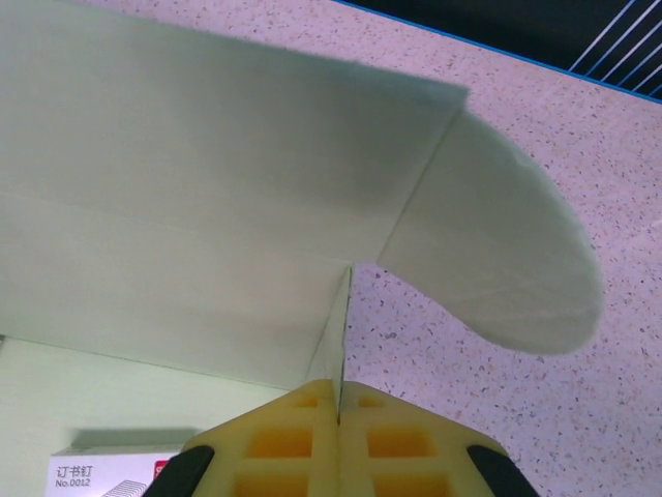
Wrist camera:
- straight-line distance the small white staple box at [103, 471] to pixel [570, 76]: 18.4 in
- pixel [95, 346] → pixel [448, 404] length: 7.5 in
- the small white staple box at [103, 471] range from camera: 6.6 in
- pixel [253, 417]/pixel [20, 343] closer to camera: pixel [253, 417]
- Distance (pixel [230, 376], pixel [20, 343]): 4.0 in
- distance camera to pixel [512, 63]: 14.7 in
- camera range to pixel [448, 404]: 9.3 in
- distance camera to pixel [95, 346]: 7.4 in
